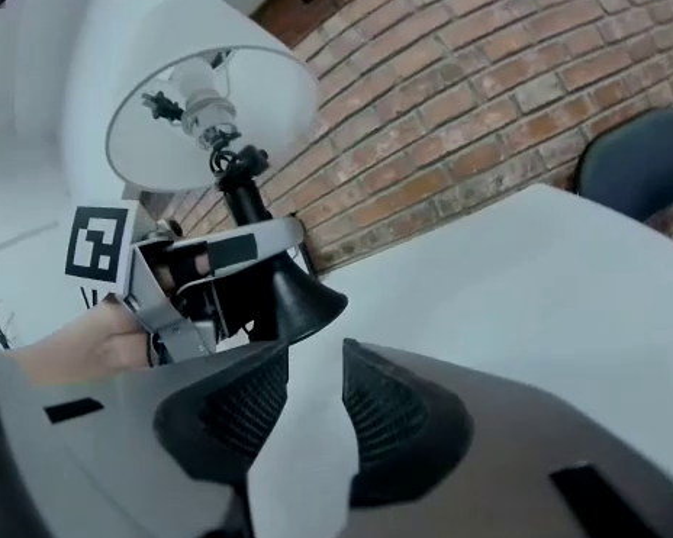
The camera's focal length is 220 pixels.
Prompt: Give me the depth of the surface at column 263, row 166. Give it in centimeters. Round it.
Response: 17 cm

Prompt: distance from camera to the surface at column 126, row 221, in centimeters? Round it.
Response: 11 cm

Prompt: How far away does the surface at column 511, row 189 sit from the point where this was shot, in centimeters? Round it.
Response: 36 cm

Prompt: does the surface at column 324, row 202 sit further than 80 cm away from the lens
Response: no

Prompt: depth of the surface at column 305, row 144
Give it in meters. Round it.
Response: 0.46 m

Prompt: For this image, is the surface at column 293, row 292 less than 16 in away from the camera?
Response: yes

